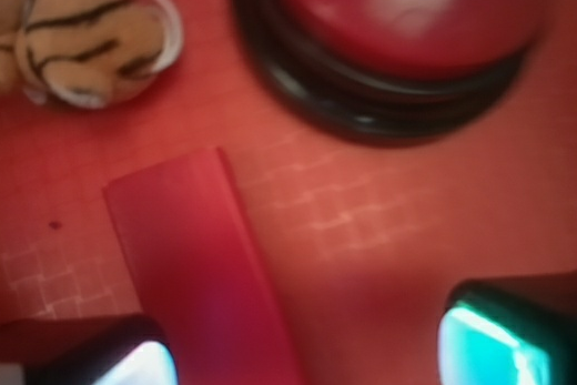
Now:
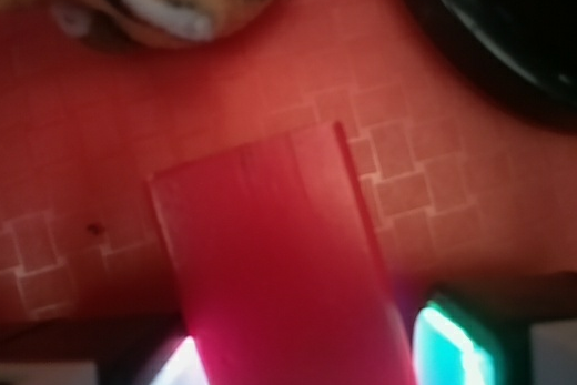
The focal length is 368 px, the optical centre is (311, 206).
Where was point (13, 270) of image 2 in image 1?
[0, 255]
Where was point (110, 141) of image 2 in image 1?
[64, 168]
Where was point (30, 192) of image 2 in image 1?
[13, 203]
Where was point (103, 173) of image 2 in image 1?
[59, 189]
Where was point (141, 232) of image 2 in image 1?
[83, 226]
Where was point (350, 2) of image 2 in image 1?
[219, 69]
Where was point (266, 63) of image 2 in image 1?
[164, 113]
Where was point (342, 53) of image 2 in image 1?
[214, 103]
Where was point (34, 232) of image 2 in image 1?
[15, 229]
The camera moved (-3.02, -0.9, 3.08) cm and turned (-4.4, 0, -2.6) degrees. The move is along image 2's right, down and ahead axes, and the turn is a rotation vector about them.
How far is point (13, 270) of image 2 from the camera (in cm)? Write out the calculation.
Match in image 1: (0, 255)
Lens distortion: too large to triangulate
Depth: about 6.0 cm
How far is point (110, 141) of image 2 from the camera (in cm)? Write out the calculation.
Match in image 1: (64, 168)
Lens distortion: too large to triangulate
Depth: about 6.2 cm
